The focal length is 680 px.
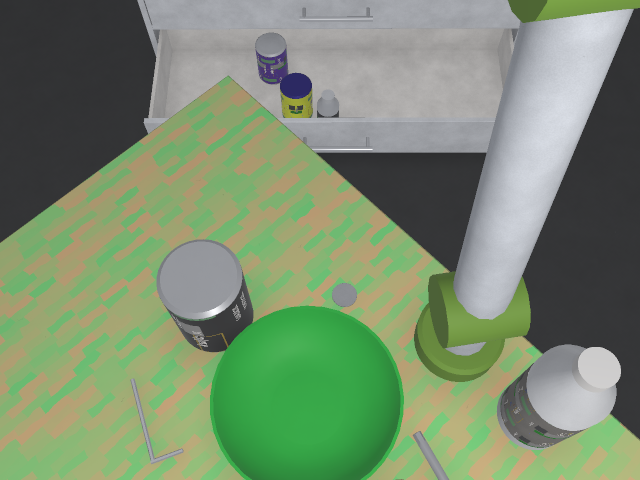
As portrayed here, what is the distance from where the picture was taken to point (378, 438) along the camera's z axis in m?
0.608

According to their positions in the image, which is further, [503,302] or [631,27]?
[631,27]

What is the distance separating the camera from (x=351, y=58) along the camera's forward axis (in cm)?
171.8

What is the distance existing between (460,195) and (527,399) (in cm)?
106.0

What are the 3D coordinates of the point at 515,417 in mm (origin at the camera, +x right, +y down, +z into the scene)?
(169, 153, 585)

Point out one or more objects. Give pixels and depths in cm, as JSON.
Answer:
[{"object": "hex key", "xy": [145, 430], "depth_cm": 63.0}, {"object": "can", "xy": [205, 293], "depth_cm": 57.4}]

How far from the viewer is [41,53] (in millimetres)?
1752

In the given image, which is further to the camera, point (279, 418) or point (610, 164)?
point (610, 164)

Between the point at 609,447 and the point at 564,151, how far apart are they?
1.203 feet

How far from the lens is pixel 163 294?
574 mm

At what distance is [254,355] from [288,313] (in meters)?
0.052

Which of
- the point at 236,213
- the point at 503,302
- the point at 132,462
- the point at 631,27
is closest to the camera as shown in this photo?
the point at 503,302

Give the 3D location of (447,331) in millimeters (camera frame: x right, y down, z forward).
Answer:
(103, 74, 547)

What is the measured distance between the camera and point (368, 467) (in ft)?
1.926

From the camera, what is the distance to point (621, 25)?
31.2 centimetres

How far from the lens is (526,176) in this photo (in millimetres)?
396

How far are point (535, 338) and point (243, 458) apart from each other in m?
0.973

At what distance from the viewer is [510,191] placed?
1.349 feet
